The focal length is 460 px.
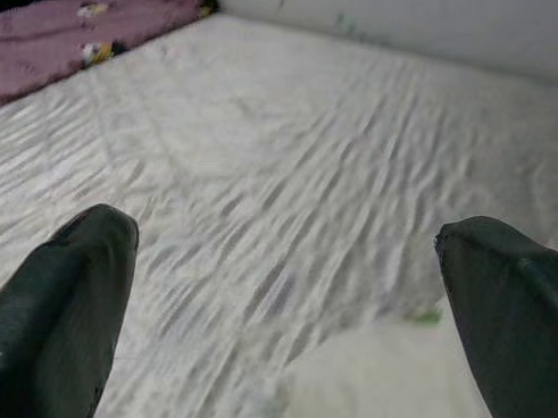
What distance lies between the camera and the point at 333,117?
0.954 metres

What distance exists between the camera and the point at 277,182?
0.751 metres

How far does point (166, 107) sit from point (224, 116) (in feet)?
0.399

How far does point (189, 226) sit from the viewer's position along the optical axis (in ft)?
2.111

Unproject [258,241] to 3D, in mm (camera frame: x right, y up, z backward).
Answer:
(-29, -44, -634)

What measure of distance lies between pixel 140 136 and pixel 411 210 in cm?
48.6

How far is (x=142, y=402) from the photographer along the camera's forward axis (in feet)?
1.430

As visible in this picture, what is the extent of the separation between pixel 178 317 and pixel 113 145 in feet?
1.322

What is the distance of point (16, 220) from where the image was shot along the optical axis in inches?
24.46

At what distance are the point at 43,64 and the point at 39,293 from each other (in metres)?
1.117

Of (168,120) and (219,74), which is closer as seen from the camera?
(168,120)

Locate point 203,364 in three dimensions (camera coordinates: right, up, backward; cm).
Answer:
(-7.9, -16.1, -47.6)

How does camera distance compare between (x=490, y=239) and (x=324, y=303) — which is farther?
(x=324, y=303)

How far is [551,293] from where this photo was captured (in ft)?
0.229

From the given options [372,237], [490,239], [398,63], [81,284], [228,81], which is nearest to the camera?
[81,284]

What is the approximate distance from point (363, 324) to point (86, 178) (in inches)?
18.57

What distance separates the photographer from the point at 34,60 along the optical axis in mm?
1012

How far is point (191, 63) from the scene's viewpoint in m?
1.119

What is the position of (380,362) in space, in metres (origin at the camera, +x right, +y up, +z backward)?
(0.078, -0.119, -0.363)

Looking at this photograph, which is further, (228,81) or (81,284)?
(228,81)

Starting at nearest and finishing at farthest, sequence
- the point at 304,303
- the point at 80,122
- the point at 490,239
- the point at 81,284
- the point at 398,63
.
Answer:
the point at 81,284 → the point at 490,239 → the point at 304,303 → the point at 80,122 → the point at 398,63

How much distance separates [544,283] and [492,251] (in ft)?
0.042

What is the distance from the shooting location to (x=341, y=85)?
108.7 centimetres
